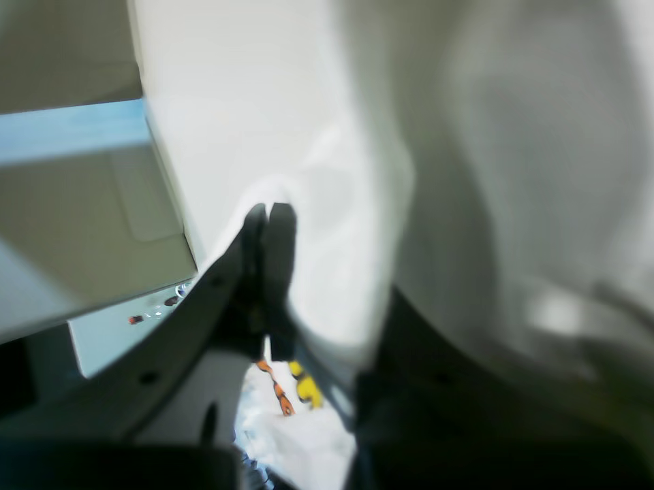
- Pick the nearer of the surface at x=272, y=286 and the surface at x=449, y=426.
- Between the surface at x=272, y=286 and the surface at x=449, y=426, the one closer to the camera is the surface at x=449, y=426.
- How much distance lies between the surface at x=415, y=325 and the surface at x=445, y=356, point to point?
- The actual distance between the surface at x=415, y=325 and the surface at x=445, y=356 is close to 0.009 m.
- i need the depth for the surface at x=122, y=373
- Measured from the camera, the surface at x=122, y=373 is 0.060 m away.
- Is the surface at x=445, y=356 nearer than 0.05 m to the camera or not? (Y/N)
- N.
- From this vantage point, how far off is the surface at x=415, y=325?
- The surface at x=415, y=325 sits 0.073 m from the camera.
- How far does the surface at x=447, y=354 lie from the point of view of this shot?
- The estimated depth of the surface at x=447, y=354 from the camera is 0.066 m.
